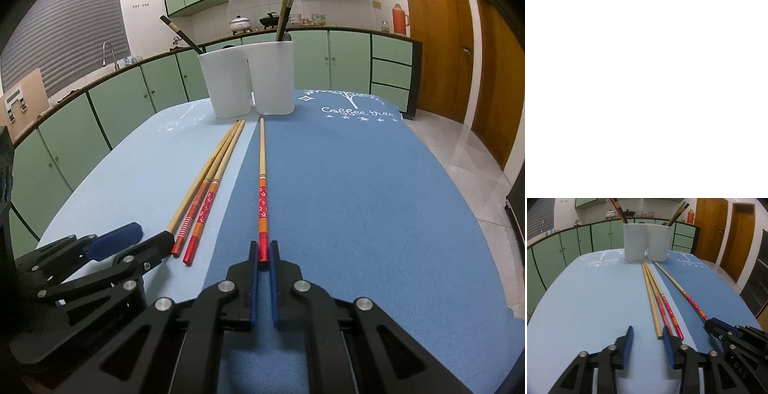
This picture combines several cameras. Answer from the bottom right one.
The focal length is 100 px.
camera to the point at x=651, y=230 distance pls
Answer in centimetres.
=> 24.9 cm
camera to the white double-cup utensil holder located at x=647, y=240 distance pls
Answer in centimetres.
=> 27.8 cm
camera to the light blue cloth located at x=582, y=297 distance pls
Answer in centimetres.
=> 16.6 cm
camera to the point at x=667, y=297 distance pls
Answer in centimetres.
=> 18.0 cm
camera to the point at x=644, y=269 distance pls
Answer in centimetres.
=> 25.4 cm
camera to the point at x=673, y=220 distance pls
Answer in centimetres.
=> 22.3 cm
